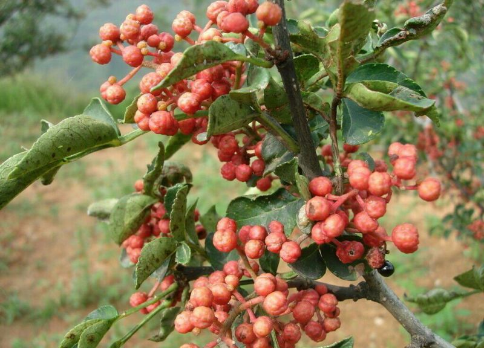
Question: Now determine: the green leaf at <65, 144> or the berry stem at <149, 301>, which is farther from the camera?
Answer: the berry stem

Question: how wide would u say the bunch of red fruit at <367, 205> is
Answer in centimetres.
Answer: about 2.4 centimetres

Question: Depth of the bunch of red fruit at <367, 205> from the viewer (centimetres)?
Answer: about 13.4 centimetres

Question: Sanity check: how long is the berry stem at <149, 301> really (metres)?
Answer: about 0.016 metres

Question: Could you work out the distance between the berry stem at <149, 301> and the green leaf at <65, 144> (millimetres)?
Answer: about 46 millimetres

